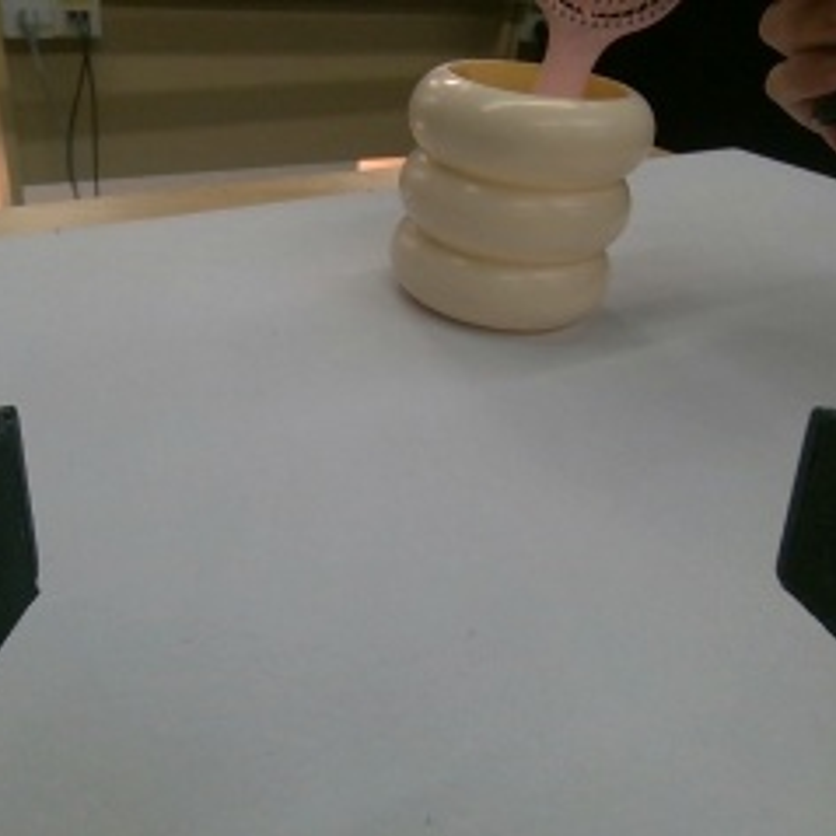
How wide do my fingers need to spread to hold the cream ribbed holder at (512, 187) (meters)? Tell me briefly. 0.097 metres, roughly.
Please report the distance between the lens and the cream ribbed holder at (512, 187). Give it in meters. Tell me briefly. 0.305 metres.
distance camera the pink hairbrush at (575, 54)
Give it in meters. Tell me briefly. The camera is 0.314 metres from the pink hairbrush at (575, 54).
